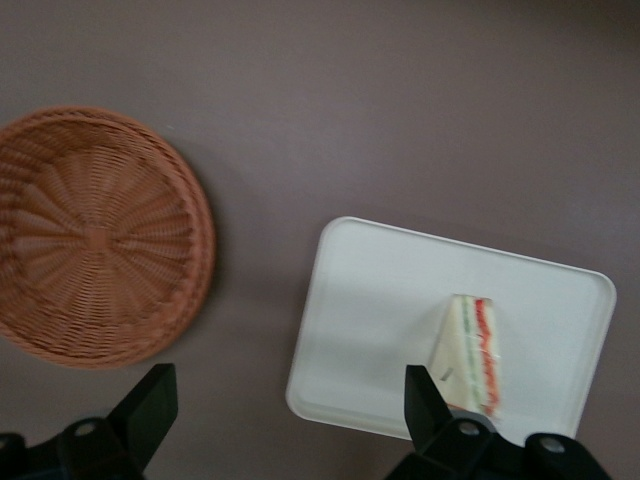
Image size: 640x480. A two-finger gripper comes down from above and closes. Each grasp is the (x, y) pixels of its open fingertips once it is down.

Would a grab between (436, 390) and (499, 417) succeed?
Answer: Yes

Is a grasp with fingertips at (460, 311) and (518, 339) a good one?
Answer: No

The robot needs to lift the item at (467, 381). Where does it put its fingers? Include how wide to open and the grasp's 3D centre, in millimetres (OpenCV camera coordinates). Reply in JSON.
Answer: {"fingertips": [[439, 382], [513, 382]], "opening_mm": 81, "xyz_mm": [169, 151, 423]}

